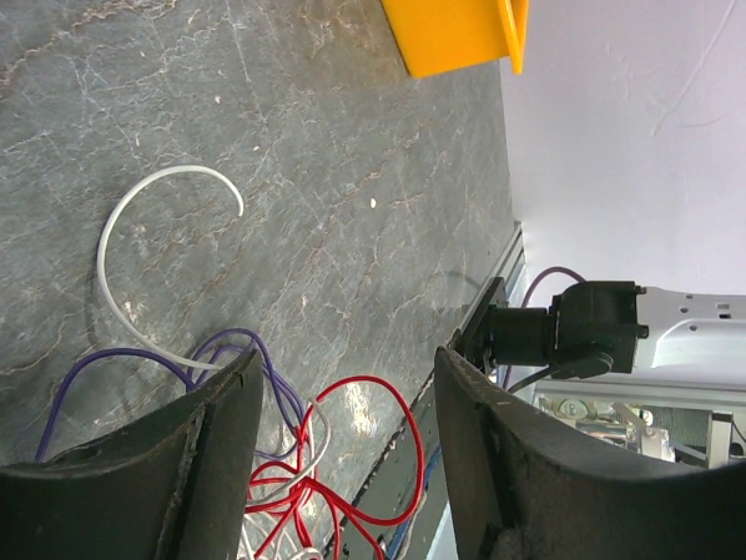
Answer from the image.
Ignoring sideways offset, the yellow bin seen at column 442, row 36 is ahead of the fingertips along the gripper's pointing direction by 25.8 centimetres.
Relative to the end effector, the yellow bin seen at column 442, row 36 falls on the right.
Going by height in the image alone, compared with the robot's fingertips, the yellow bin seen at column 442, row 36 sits higher.
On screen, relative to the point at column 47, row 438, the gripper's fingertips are higher.
